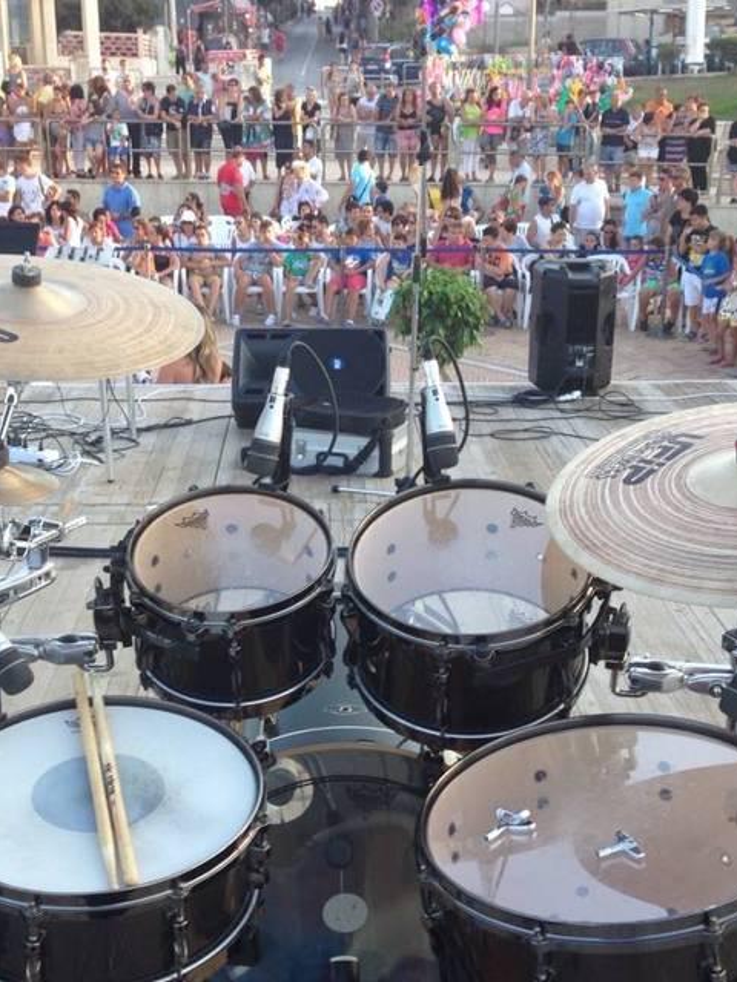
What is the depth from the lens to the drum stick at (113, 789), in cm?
246.9
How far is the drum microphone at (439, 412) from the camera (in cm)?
373.8
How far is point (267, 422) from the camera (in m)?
3.803
